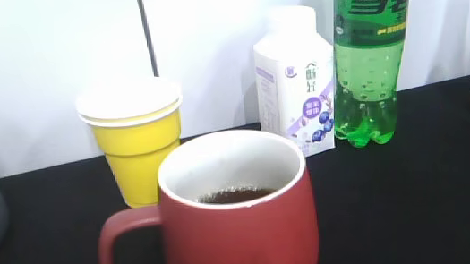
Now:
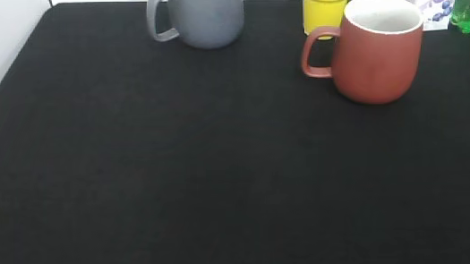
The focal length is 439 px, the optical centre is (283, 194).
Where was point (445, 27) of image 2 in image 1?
[331, 145]
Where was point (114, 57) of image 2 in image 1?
out of view
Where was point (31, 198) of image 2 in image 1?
out of view
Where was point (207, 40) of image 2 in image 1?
out of view
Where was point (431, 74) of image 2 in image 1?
[341, 226]
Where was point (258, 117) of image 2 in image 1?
out of view
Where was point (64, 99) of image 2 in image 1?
out of view
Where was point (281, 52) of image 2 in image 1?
[83, 251]
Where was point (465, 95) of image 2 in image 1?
[407, 251]
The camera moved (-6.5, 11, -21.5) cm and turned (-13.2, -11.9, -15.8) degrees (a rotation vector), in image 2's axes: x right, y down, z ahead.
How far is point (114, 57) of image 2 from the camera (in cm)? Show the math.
In image 1: out of view, so can't triangulate
Estimated depth ≈ 51.8 cm
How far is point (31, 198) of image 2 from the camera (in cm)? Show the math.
In image 1: out of view, so can't triangulate
Estimated depth ≈ 37.2 cm
